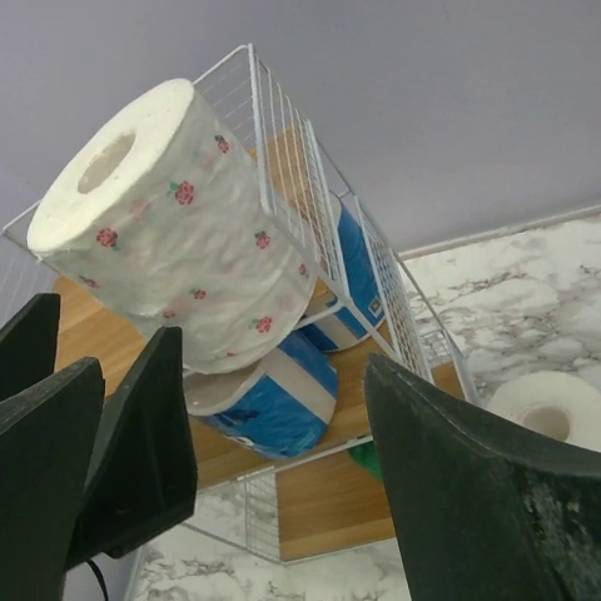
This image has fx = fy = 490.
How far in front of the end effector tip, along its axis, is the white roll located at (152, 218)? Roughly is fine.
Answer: 3 in from the fingertips.
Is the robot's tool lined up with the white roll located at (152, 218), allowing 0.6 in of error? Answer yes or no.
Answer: no
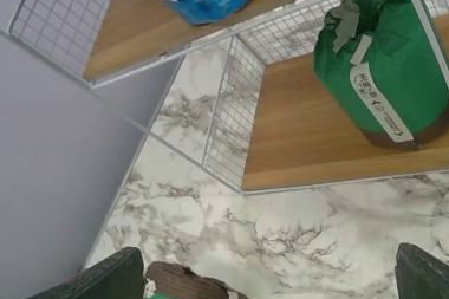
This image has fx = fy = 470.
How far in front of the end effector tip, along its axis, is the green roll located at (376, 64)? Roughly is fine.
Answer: 10 in from the fingertips.
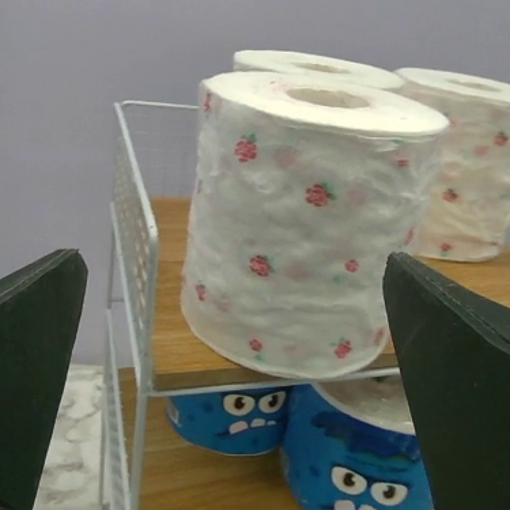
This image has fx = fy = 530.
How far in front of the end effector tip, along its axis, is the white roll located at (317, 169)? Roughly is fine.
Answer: 2 in from the fingertips.
